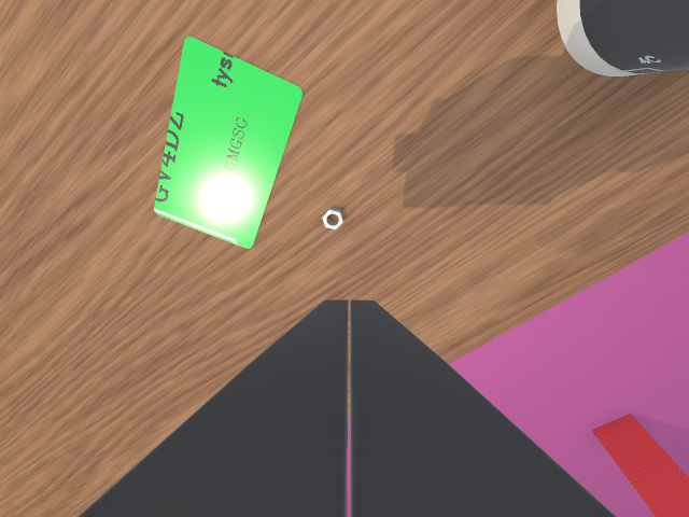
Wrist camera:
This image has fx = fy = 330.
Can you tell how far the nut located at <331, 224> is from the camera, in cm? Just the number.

17.2

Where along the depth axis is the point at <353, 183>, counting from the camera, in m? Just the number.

0.166

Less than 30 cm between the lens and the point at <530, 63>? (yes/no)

yes

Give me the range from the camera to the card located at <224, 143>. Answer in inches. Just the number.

6.2

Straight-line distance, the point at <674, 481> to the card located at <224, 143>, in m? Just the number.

1.580

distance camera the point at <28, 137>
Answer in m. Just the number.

0.160

